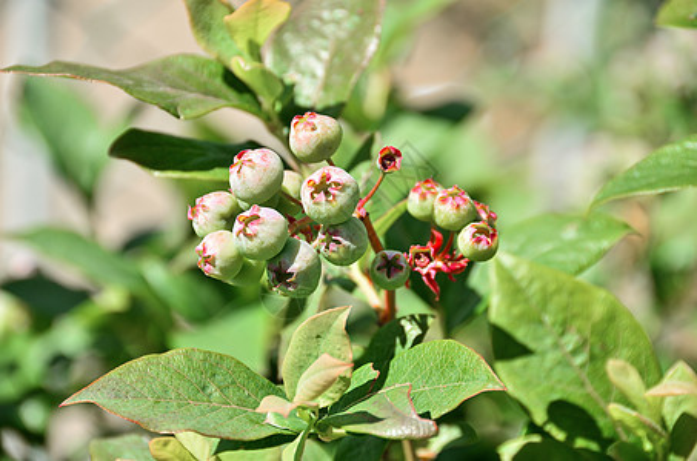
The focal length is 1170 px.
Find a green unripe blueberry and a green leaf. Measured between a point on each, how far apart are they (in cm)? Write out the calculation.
Green unripe blueberry: pixel (294, 269), depth ≈ 21.7 cm
Green leaf: pixel (185, 394), depth ≈ 21.6 cm
Gap across the image ≈ 3.1 cm
Depth gap = 21.7 - 21.6 = 0.1 cm
Straight-line distance = sqrt(gap across the image^2 + depth gap^2) = sqrt(3.1^2 + 0.1^2) = 3.1 cm
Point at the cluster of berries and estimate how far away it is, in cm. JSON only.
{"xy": [322, 220], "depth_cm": 21.8}
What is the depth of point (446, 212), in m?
0.228
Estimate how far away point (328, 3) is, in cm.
28.3
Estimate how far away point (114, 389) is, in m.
0.212
